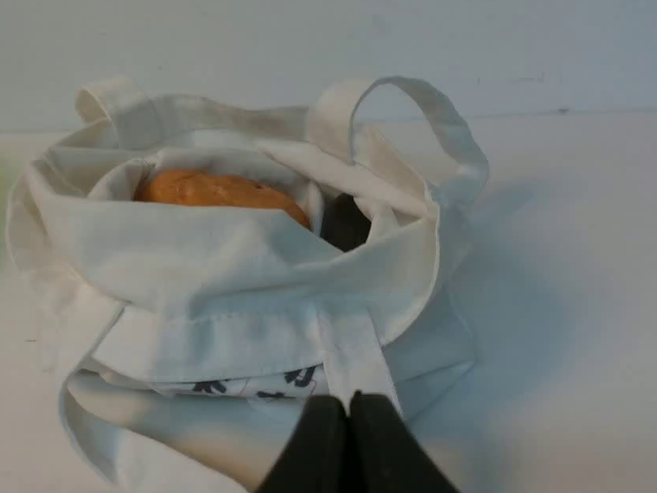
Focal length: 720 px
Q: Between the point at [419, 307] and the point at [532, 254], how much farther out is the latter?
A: approximately 13.0cm
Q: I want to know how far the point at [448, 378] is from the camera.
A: approximately 32.8cm
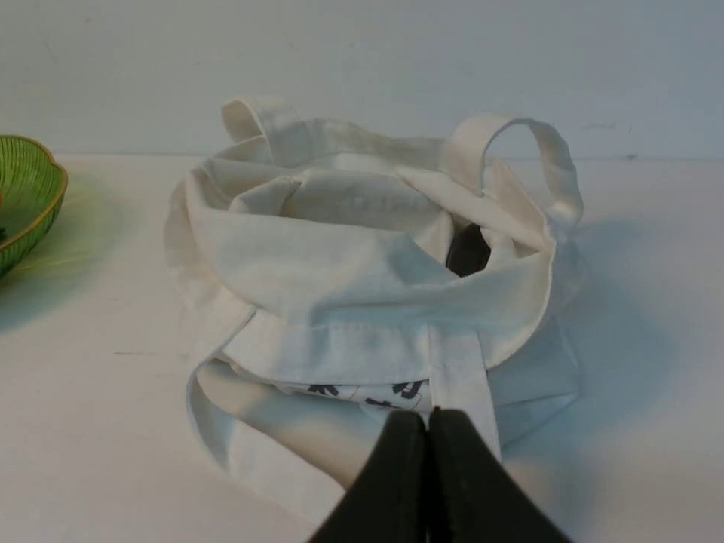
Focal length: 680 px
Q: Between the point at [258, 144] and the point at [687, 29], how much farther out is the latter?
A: approximately 11.1cm
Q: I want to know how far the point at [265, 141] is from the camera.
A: approximately 39.2cm
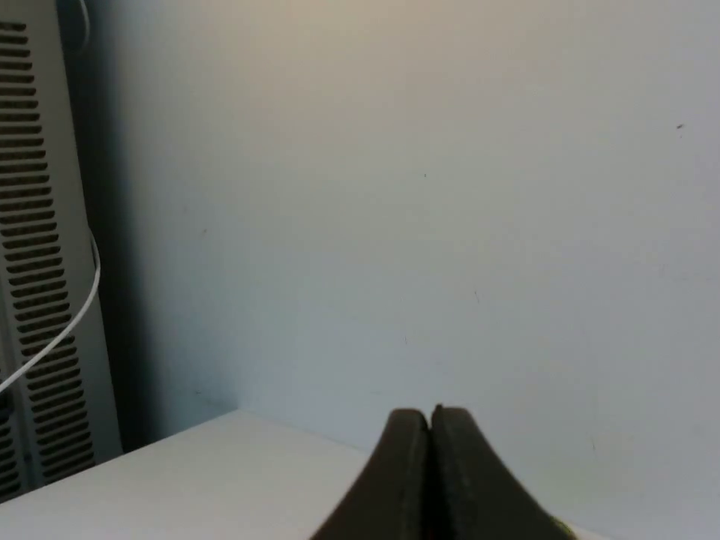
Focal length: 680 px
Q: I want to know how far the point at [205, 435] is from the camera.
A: approximately 82.9cm
